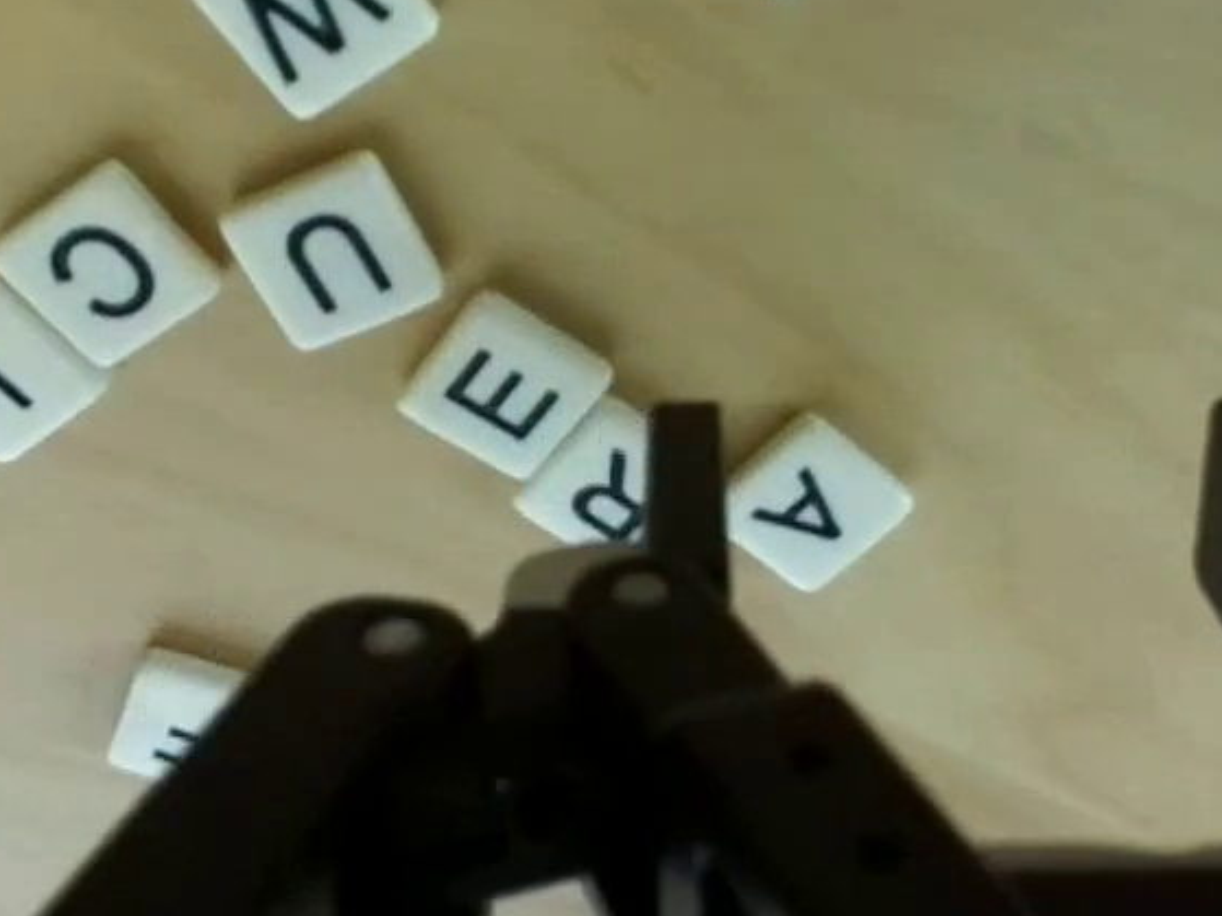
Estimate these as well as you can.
1. For the letter tiles, the stationary target, which direction must the tile be moved horizontally in the image?
left
2. Is the tile too wide for the jaws at an opening of 50 mm? Write 1 for yes and 0 for no.
0
3. In this photo, would you say the letter tiles is down or up from the tile?
up
4. Is the letter tiles skinnier than 32 mm? Write 1 for yes and 0 for no.
1
